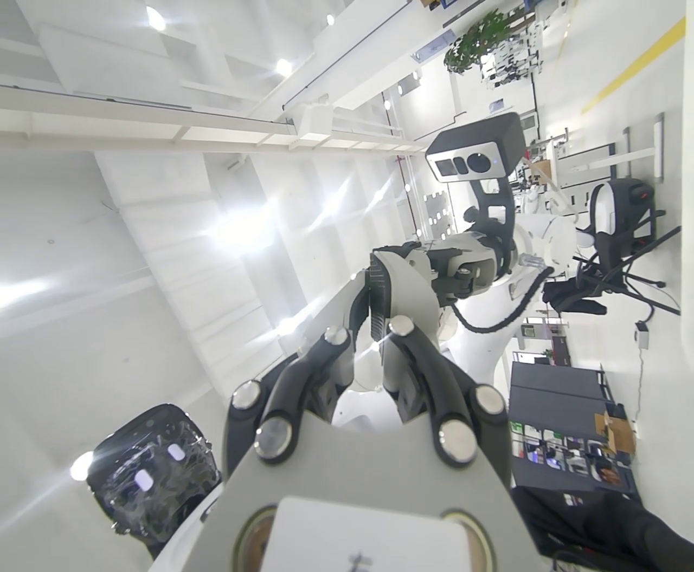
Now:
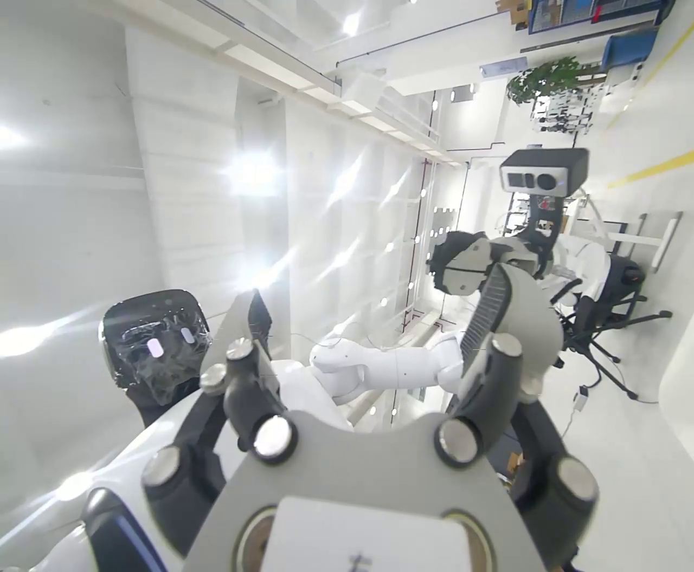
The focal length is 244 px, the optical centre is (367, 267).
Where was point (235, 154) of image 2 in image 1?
[222, 221]
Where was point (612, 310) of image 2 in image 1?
[634, 235]
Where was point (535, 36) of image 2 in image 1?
[452, 7]
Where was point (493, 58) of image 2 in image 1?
[420, 43]
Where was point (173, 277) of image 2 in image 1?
[206, 353]
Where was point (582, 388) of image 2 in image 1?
[639, 324]
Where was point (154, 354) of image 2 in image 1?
[143, 488]
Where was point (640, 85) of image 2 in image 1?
[571, 8]
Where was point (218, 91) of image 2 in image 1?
[188, 174]
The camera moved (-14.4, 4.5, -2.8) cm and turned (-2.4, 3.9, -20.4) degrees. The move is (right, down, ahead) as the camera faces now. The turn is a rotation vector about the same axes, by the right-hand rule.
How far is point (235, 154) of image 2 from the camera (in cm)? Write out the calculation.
Match in image 1: (222, 221)
Lens distortion: small
Without the rotation = (222, 221) rotated by (2.4, -3.9, 20.4) degrees = (226, 155)
Shift in x = 226 - 235 = -9 px, too small to triangulate
Estimated depth ~ 388.9 cm
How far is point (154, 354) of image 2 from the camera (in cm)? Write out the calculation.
Match in image 1: (143, 488)
Lens distortion: small
Without the rotation = (143, 488) rotated by (2.4, -3.9, 20.4) degrees = (52, 389)
Shift in x = 52 - 154 = -102 px
Pixels from centre = 52 - 367 = -315 px
Depth = (focal length * move right - pixels from centre * move ahead) / shift = (244 * (-14.4) - (-315) * (-2.8)) / (-102) = (-3513.6 - 882) / (-102) = -4395.6 / (-102) = 43.1 cm
